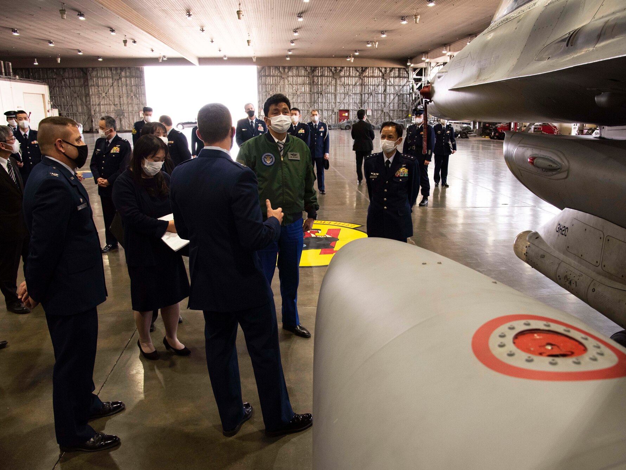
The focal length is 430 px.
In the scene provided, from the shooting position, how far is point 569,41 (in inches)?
90.1

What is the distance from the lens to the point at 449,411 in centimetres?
109

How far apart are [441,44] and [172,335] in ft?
122

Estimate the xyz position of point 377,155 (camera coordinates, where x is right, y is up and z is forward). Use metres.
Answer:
(0.73, 0.90, 4.89)

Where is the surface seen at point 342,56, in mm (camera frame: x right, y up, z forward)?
(2901, 17374, 42250)

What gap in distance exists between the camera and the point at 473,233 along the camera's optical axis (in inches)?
300

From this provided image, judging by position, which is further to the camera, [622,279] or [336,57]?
[336,57]

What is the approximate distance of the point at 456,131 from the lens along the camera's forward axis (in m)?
33.4

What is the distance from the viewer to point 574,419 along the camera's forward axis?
97 centimetres

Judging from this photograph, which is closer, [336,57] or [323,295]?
[323,295]

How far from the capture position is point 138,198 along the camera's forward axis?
3.39 meters

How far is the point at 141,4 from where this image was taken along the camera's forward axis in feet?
73.7

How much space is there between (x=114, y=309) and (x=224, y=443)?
266 cm

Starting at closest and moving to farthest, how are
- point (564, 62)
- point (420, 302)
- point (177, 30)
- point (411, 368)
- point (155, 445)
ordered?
point (411, 368) < point (420, 302) < point (564, 62) < point (155, 445) < point (177, 30)

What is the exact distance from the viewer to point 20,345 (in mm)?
4059

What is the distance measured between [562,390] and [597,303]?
2256 mm

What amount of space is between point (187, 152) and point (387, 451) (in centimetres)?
764

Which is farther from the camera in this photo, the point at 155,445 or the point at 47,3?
the point at 47,3

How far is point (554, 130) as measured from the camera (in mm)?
16535

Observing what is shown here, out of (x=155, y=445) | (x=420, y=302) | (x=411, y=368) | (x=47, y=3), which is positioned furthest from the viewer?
(x=47, y=3)

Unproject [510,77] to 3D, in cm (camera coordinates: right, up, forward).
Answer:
(117, 93, 256)

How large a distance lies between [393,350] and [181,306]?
12.8 ft

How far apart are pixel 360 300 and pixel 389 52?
138ft
